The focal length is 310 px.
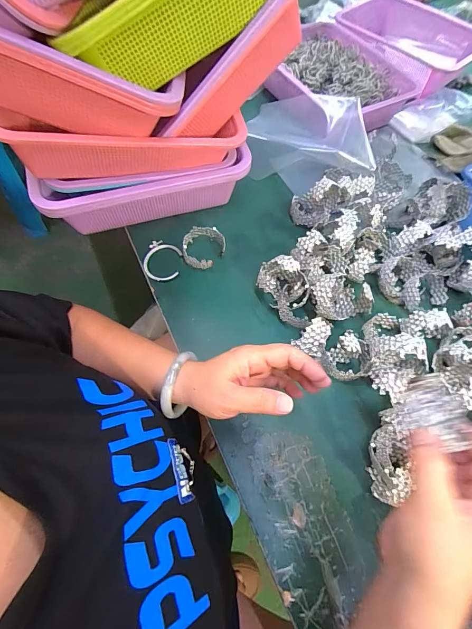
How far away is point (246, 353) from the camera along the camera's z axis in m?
0.284

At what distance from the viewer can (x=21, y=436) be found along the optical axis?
0.189 metres

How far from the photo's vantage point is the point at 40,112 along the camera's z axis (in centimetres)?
33.6

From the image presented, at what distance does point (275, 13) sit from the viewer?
0.326 metres

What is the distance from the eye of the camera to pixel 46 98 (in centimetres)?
31.8

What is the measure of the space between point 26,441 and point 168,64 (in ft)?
1.225

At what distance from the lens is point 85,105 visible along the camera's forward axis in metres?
0.324

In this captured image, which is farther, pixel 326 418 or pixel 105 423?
pixel 326 418

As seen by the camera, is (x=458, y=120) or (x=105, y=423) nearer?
(x=105, y=423)

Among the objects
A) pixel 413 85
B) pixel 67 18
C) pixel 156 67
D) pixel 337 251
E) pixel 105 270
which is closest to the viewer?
pixel 67 18

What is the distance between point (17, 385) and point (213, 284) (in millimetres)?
292

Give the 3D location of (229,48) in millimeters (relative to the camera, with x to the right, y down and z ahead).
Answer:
(-7, -286, 339)

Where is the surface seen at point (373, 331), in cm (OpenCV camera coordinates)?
(17.4, 2.1, 40.0)

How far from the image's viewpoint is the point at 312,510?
33.4 cm

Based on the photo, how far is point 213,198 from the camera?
1.602 feet

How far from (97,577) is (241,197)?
0.508 meters

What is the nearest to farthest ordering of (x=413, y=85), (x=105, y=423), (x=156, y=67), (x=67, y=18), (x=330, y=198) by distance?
1. (x=105, y=423)
2. (x=67, y=18)
3. (x=156, y=67)
4. (x=330, y=198)
5. (x=413, y=85)

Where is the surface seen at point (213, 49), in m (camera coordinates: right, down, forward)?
(-0.024, -0.286, 0.340)

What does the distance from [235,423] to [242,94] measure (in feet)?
1.347

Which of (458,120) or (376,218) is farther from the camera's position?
(458,120)

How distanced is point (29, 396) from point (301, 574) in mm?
303

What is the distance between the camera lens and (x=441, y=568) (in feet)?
0.619

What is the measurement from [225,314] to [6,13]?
354 mm
